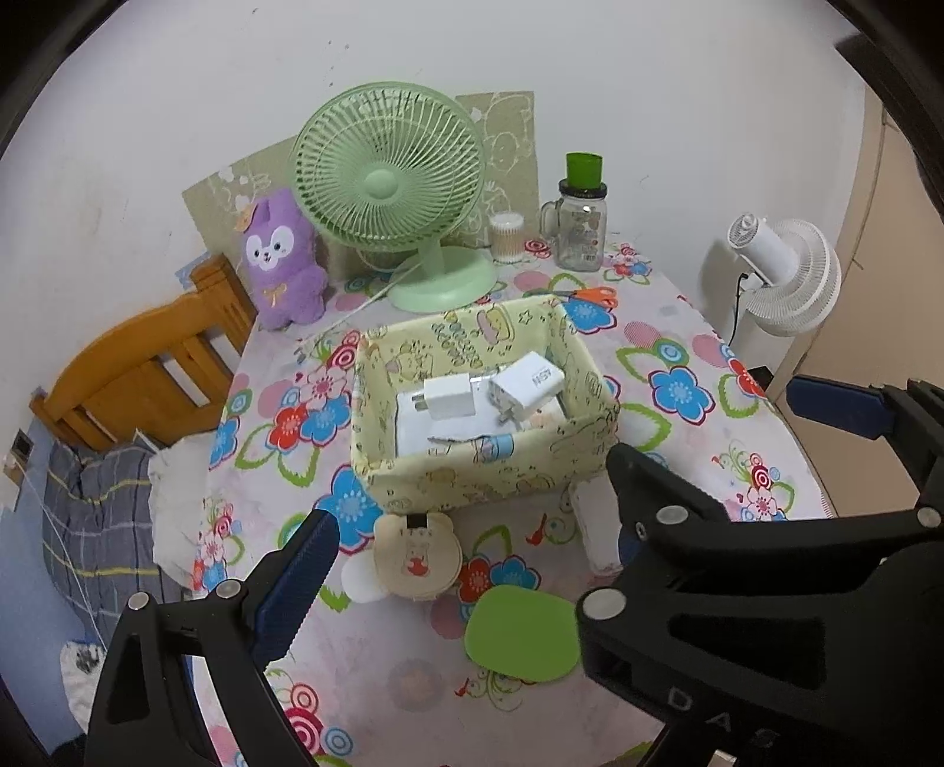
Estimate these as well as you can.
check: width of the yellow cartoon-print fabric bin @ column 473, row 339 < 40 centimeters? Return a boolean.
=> true
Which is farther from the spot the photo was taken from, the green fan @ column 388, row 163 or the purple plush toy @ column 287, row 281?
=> purple plush toy
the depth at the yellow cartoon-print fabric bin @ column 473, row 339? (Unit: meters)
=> 0.359
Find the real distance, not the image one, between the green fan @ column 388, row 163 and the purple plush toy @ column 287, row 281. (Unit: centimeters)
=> 27.7
